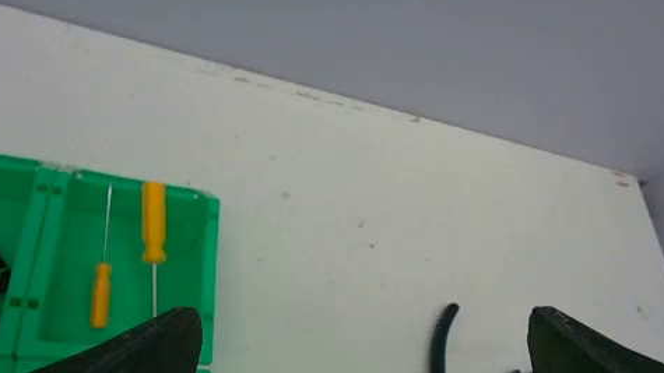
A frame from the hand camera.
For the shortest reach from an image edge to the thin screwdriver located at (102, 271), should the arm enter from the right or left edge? left
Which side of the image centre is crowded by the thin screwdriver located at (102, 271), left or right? left
